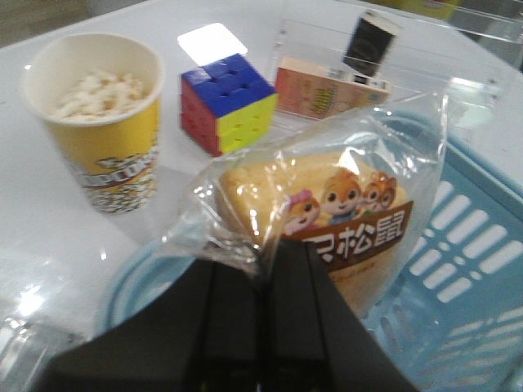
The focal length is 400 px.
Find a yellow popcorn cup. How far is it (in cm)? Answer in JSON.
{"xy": [109, 153], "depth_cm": 38.0}
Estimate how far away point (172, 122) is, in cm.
57.8
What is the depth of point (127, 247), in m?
0.46
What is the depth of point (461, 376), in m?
0.32
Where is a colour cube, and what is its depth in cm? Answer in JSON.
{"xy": [227, 101], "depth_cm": 48.7}
